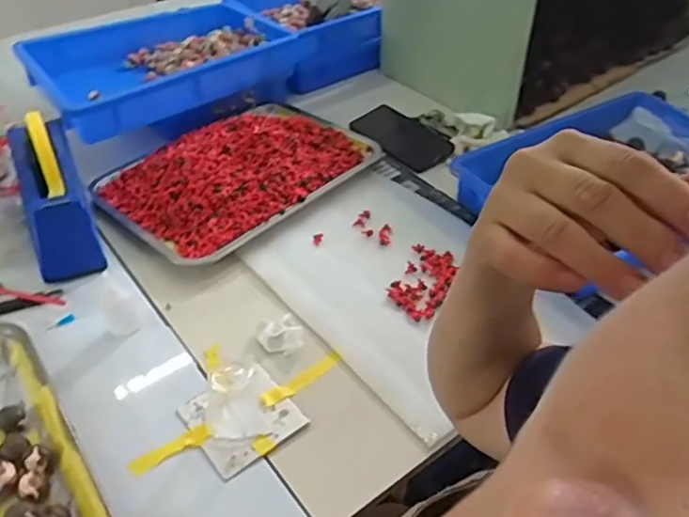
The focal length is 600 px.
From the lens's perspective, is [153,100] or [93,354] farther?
[153,100]

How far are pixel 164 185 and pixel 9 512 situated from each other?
419 mm

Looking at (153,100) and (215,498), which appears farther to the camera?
(153,100)

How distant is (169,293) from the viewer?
26.45 inches

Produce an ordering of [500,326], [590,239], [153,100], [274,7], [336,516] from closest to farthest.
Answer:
[590,239] < [500,326] < [336,516] < [153,100] < [274,7]

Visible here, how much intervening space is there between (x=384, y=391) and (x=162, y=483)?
21.7 cm

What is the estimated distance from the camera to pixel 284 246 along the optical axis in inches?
28.82

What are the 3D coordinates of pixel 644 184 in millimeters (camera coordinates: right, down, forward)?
(119, -29, 237)

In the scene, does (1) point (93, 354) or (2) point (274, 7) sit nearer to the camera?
(1) point (93, 354)

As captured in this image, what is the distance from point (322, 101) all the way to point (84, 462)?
75.1 centimetres

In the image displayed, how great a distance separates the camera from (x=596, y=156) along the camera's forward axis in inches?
10.11

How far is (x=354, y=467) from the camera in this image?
51.7cm

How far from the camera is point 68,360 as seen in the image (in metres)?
0.598

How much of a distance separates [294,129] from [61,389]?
0.478 metres

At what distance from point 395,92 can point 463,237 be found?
403 millimetres

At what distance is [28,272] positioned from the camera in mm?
694

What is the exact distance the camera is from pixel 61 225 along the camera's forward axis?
2.143 feet

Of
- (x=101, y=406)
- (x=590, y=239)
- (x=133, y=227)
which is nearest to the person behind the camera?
(x=590, y=239)

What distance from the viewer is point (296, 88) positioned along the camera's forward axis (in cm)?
105.0

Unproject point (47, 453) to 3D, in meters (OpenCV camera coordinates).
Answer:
(-0.254, 0.167, 0.509)

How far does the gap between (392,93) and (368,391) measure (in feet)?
2.087

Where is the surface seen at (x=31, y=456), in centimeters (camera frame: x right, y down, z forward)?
(-26.5, 16.7, 50.4)

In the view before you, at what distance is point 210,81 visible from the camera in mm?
870
